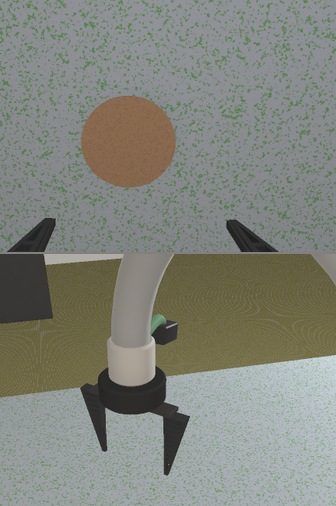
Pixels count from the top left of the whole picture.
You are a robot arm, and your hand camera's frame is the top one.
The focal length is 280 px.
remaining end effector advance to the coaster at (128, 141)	6 inches
